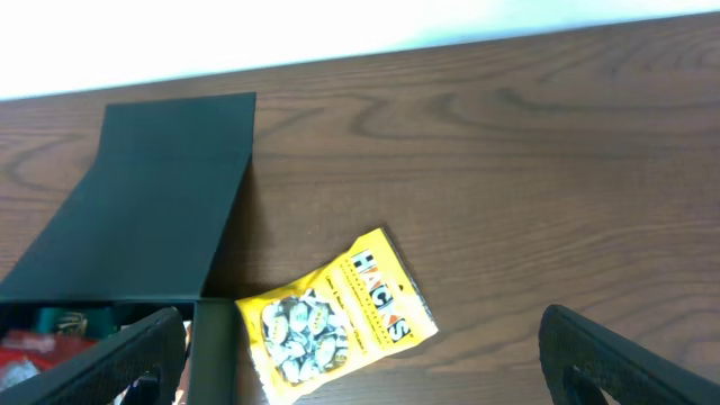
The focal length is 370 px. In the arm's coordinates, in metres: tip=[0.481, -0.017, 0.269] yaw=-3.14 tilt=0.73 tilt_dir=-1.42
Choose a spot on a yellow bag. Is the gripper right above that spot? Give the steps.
Yellow bag: at (345, 316)
Spot straight below the gripper: (393, 317)
Offset right in the picture ≈ -0.043 m
Offset up in the picture ≈ 0.001 m
Picture right, in the arm's axes = (cos(yaw), sin(yaw)) = (cos(-3.14), sin(-3.14)) = (-1.000, -0.002)
Picture up, in the arm's axes = (-sin(yaw), cos(yaw)) = (0.002, -1.000)
Move = offset right · picture right + offset up · picture up = -0.043 · (-1.000, -0.002) + 0.001 · (0.002, -1.000) = (0.043, -0.001) m
Goal = tip + move = (0.481, -0.017) + (0.043, -0.001) = (0.524, -0.018) m
Distance to move = √(0.043² + (-0.001)²) = 0.043 m
Lined up (within 0.02 m)? 0.043 ≥ 0.02, so no
